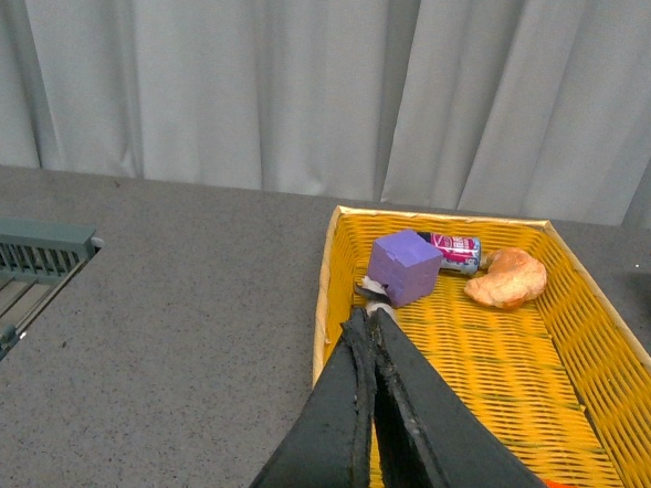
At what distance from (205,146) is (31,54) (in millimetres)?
292

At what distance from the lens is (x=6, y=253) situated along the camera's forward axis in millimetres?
618

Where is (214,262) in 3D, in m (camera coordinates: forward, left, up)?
(0.569, 0.143, -0.024)

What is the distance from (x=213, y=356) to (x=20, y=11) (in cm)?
59.1

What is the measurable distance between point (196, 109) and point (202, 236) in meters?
0.204

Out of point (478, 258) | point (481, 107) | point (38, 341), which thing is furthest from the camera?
point (481, 107)

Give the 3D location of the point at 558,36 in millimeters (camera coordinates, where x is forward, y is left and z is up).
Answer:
(562, -299, 266)

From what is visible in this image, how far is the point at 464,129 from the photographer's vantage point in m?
0.659

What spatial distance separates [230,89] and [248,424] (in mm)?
472

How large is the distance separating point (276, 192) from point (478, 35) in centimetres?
37.7

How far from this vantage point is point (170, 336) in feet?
1.510

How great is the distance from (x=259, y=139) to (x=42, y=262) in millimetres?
360

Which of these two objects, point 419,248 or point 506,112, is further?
point 506,112

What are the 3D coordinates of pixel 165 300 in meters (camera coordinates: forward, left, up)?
(0.505, 0.184, -0.065)

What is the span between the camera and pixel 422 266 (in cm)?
48.4

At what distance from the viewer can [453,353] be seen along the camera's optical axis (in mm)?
455

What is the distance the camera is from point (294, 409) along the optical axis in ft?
1.301

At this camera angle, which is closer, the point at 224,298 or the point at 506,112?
the point at 224,298

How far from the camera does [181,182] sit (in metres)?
0.749

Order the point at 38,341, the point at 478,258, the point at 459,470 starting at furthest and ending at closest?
the point at 478,258
the point at 38,341
the point at 459,470

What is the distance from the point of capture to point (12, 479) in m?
0.331

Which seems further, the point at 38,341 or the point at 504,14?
the point at 504,14

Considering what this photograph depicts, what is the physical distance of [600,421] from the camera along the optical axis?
389 millimetres
